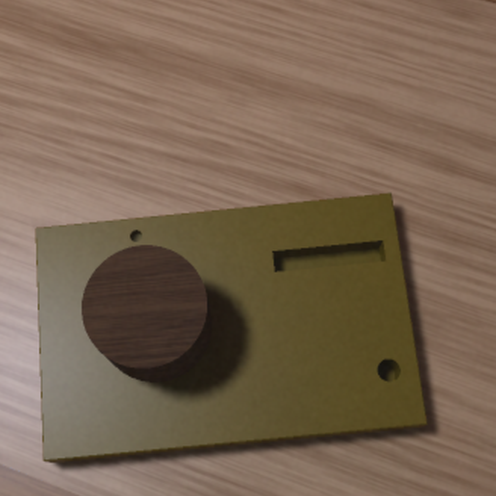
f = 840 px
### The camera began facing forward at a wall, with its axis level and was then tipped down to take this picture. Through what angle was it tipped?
approx. 73°

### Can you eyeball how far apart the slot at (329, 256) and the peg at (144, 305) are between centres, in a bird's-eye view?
approx. 3 inches

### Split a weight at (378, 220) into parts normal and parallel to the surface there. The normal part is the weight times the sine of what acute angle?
approx. 90°

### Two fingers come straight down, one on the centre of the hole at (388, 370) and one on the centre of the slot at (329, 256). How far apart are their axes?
approx. 2 inches

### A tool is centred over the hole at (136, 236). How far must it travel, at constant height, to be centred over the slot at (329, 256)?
approx. 3 inches

